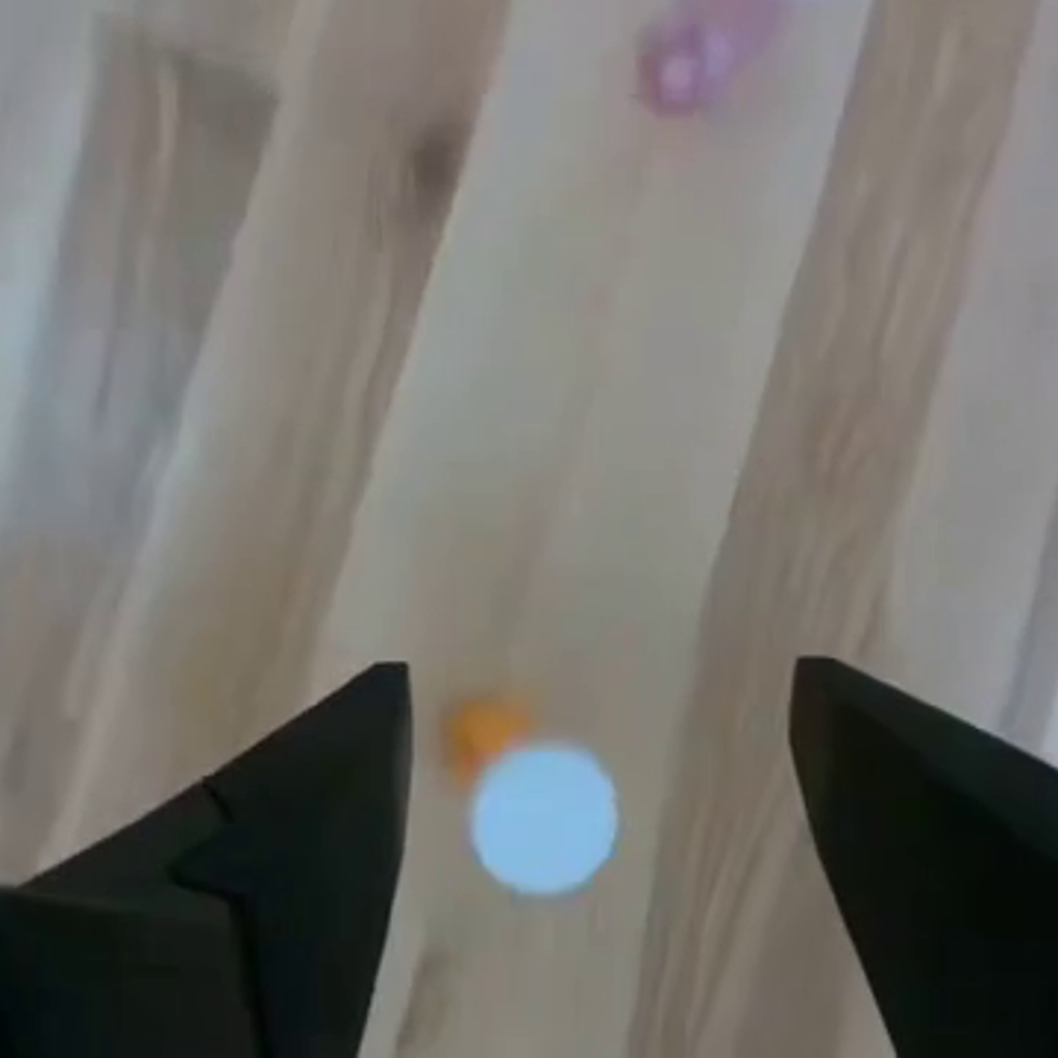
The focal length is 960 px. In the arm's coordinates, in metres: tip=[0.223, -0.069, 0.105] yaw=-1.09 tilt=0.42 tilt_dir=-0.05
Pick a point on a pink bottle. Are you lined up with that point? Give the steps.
Pink bottle: pixel (671, 74)
Where the gripper would land: (449, 623)
Error right in the image ≈ 0.054 m
Error up in the image ≈ 0.134 m
Image right, in the arm's axes = (cos(yaw), sin(yaw)) = (cos(-1.09), sin(-1.09)) = (0.462, -0.887)
Image up, in the arm's axes = (-sin(yaw), cos(yaw)) = (0.887, 0.462)
Move = error right × image right + error up × image up = 0.054 × (0.462, -0.887) + 0.134 × (0.887, 0.462) = (0.144, 0.014) m
New position = tip + move = (0.223, -0.069) + (0.144, 0.014) = (0.367, -0.055) m
Length of the move = √(0.144² + 0.014²) = 0.145 m
Lined up (within 0.02 m)? 0.145 ≥ 0.02, so no
